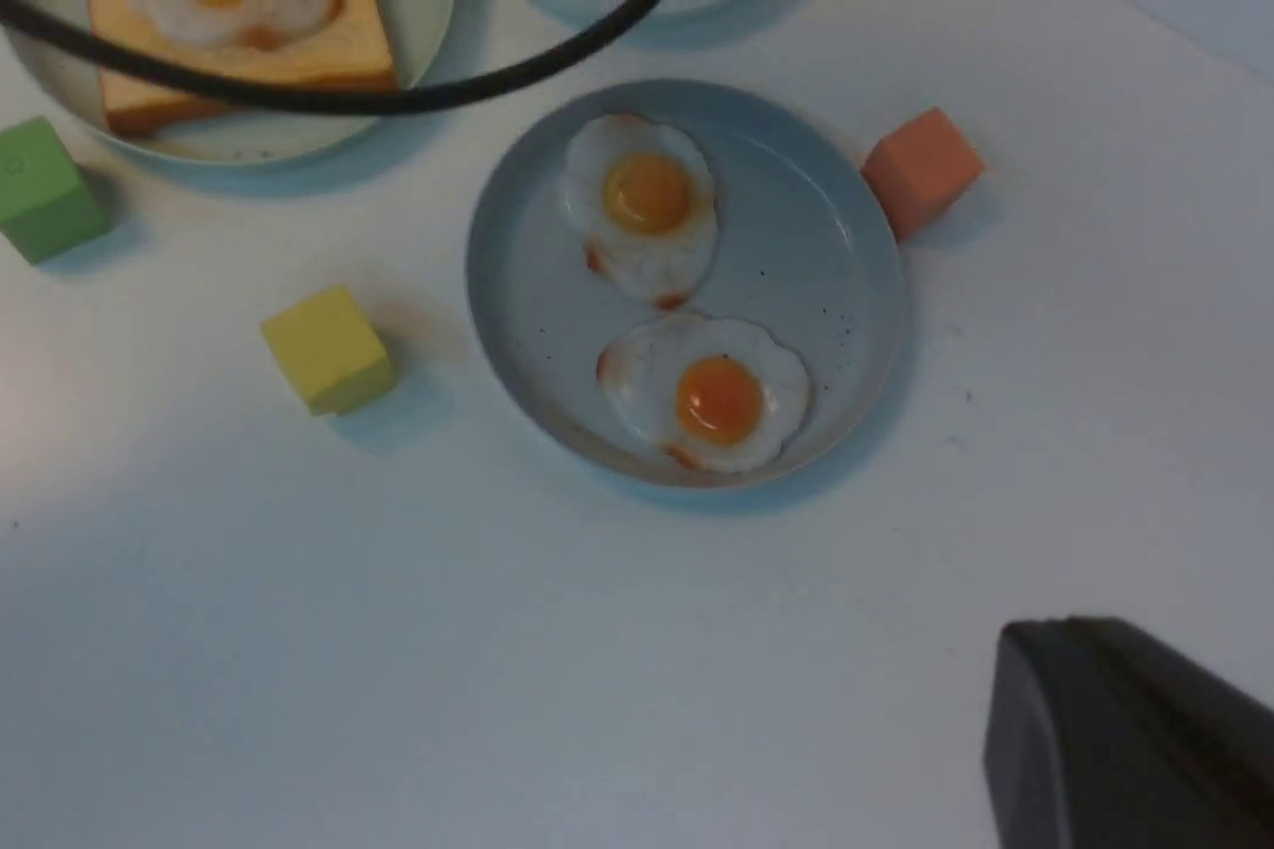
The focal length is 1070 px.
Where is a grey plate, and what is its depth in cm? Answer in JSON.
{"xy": [805, 275], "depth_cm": 48.3}
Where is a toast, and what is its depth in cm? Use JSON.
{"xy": [339, 57], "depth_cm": 45.0}
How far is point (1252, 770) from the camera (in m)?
0.085
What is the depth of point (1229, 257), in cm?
52.5
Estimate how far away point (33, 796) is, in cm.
38.2
